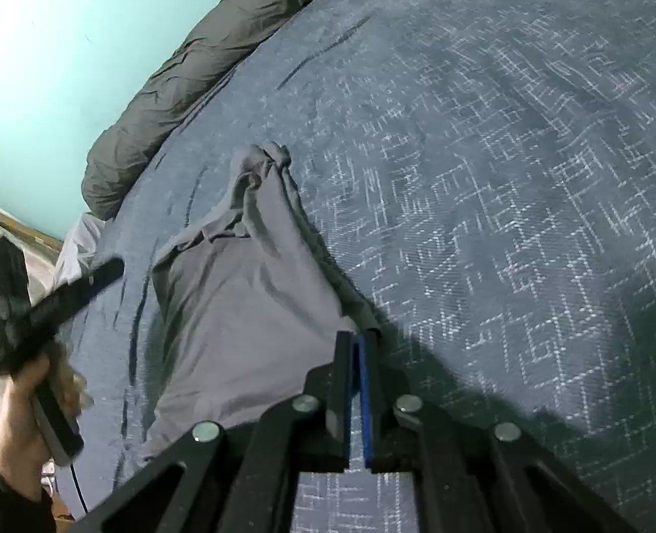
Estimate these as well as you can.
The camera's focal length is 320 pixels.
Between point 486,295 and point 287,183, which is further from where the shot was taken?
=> Point 287,183.
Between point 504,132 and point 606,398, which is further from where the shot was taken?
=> Point 504,132.
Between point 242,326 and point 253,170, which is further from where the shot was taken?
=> Point 253,170.
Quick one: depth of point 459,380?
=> Around 10.1 centimeters.
